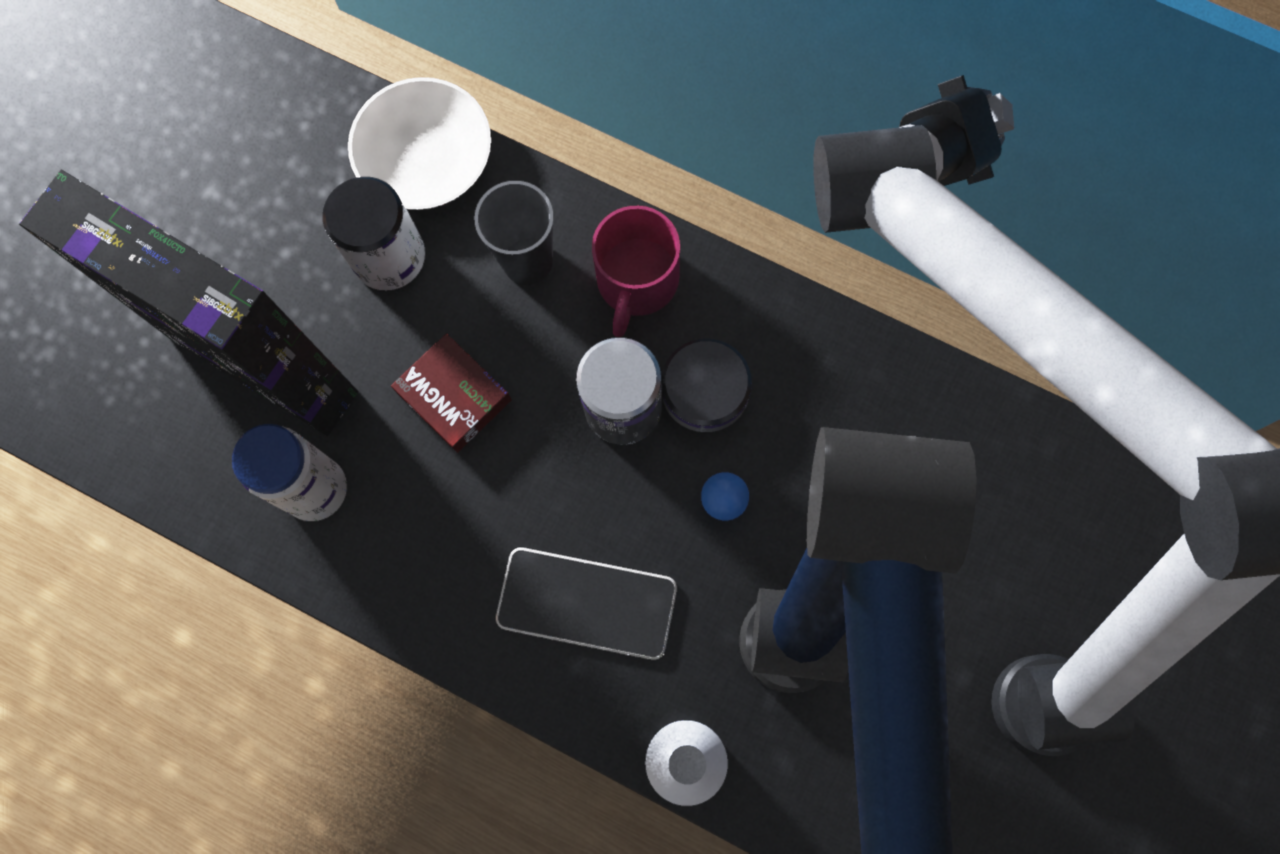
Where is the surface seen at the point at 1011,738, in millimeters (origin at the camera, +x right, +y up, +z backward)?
(327, -274, -1072)

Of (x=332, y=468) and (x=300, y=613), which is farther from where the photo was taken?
(x=300, y=613)

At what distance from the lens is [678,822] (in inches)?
65.64

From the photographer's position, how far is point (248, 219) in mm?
1226

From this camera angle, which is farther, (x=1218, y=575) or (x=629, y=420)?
(x=629, y=420)

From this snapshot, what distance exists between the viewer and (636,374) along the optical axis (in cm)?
106.4

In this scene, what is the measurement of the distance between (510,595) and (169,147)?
58.4cm

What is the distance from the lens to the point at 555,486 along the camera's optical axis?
115.5cm

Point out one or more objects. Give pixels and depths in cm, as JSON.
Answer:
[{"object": "box", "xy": [451, 392], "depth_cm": 114.9}, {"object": "bottle", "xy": [686, 763], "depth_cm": 96.0}]

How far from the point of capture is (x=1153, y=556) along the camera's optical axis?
1126 mm

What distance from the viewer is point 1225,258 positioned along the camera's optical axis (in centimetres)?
139.4

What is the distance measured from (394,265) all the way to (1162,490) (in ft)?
2.46

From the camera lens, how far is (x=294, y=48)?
1269mm

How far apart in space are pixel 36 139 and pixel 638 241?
630mm

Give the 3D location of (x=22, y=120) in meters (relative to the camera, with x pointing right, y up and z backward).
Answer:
(-0.637, 0.316, -1.257)

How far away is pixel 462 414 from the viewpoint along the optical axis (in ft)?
3.75

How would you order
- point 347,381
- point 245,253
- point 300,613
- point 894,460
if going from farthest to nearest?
point 300,613
point 245,253
point 347,381
point 894,460

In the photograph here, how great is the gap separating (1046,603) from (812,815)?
28.9 cm
